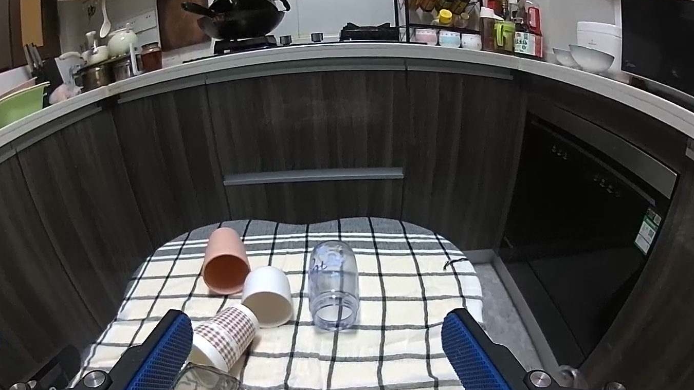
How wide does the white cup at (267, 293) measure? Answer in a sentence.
From the image, the width of the white cup at (267, 293) is estimated at 6.3 cm.
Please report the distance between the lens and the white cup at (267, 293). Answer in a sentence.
The distance between the lens and the white cup at (267, 293) is 38.1 cm.
